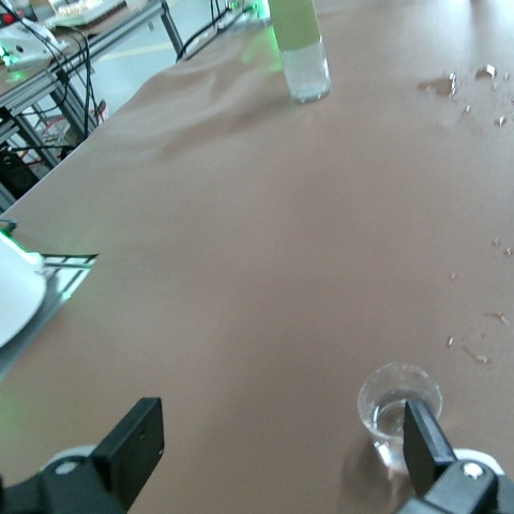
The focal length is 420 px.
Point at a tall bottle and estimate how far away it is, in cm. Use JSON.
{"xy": [293, 16], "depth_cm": 61.1}
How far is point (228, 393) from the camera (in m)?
0.338
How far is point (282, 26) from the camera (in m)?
0.622
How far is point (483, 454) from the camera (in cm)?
26.4
